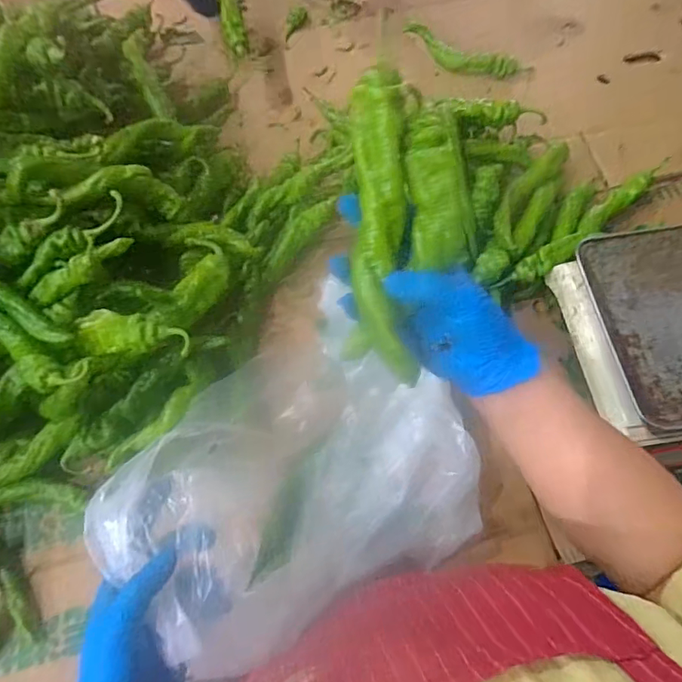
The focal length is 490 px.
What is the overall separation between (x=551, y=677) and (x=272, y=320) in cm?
53.2

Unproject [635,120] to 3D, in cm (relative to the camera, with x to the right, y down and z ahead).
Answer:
(48.6, -36.4, 79.2)

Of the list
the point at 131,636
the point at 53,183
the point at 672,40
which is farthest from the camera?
the point at 672,40

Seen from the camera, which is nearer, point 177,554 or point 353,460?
point 177,554

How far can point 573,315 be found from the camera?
592 mm

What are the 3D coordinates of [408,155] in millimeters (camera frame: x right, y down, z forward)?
(47, -128, 336)

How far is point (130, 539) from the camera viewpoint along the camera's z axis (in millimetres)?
364

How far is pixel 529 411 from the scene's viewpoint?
1.225 feet

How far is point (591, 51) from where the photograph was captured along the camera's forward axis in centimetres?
86.3

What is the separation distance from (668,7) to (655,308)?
2.306 feet

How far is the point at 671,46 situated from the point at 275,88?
0.700 m

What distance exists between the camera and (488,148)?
28.65 inches

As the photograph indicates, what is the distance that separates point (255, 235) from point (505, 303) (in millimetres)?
356

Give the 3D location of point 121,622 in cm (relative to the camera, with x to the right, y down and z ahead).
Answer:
(-14.5, 18.7, 32.7)

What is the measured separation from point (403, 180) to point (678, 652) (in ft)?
1.025

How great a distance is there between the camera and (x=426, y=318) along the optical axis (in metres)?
0.366

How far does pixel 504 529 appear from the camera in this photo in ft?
1.827

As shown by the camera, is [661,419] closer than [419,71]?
Yes

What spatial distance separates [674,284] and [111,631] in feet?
2.102

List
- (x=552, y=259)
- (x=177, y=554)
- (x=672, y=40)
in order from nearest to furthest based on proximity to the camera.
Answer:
(x=177, y=554)
(x=552, y=259)
(x=672, y=40)

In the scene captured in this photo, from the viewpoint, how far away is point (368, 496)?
0.505m

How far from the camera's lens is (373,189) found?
33.9cm

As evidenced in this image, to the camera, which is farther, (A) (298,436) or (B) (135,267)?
(B) (135,267)
